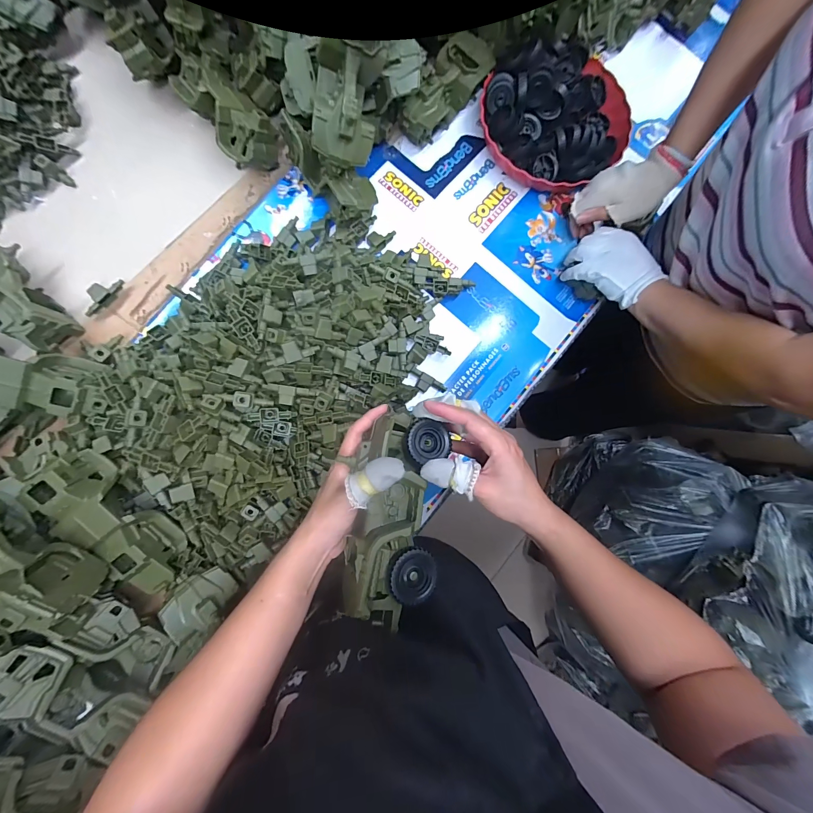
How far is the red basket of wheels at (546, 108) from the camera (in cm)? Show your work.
Edge pixels: (555, 42), (555, 193)
Real size ≈ 24.1 cm
Size in pixels = 193 − 42 = 151 px
Focal length ≈ 340 px
Distance from the camera = focal length × real size / size in pixels = 340 × 24.1 / 151 = 54.3 cm
